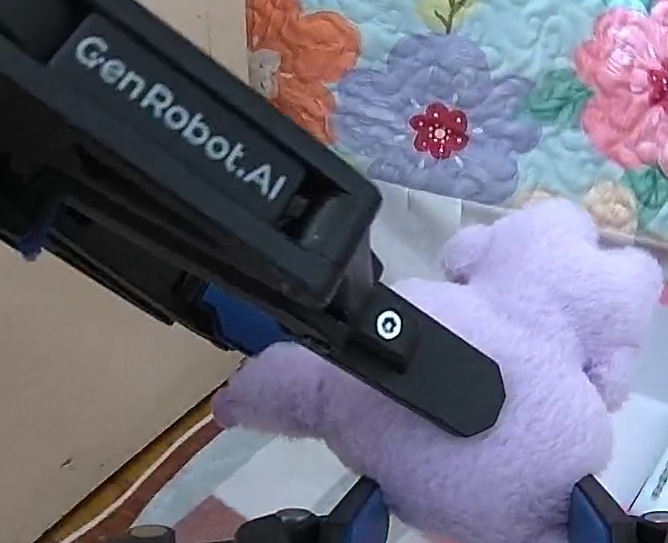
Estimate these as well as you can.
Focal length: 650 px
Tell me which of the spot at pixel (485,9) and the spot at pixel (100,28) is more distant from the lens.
The spot at pixel (485,9).
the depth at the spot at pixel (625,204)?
19.2in.
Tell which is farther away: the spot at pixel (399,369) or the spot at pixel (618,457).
The spot at pixel (618,457).
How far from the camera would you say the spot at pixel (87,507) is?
17.5in.
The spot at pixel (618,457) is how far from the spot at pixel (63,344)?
15.5in.
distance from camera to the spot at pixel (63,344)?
16.0in.
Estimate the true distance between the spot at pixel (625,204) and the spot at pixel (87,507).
18.7in.
